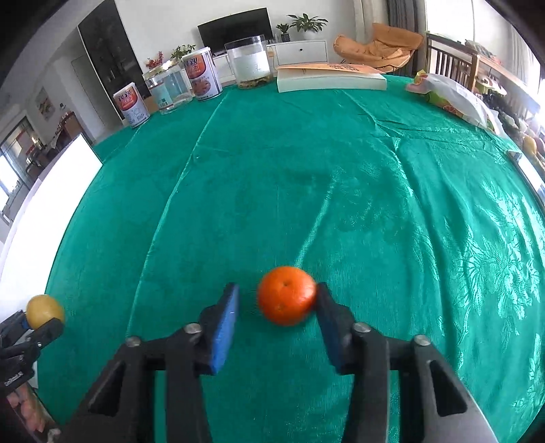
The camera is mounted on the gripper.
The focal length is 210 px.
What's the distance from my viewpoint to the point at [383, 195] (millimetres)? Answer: 158
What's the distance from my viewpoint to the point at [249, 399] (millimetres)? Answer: 97
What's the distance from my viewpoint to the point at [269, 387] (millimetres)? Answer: 100
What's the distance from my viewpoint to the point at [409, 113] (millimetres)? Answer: 231
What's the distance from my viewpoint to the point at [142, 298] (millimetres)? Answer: 145
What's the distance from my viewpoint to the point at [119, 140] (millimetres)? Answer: 395
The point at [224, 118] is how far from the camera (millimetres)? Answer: 291
